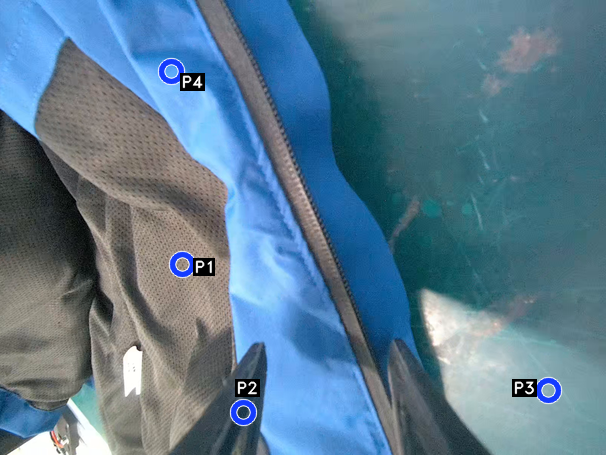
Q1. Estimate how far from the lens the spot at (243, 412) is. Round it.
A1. 3 in, roughly.

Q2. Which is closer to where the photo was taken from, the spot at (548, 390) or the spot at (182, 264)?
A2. The spot at (548, 390) is the nearer one.

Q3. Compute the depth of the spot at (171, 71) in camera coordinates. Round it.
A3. It's 3 in away.

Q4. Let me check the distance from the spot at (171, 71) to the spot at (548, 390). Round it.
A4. I get 7 in.

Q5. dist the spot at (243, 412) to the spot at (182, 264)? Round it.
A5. I'd say 5 in.

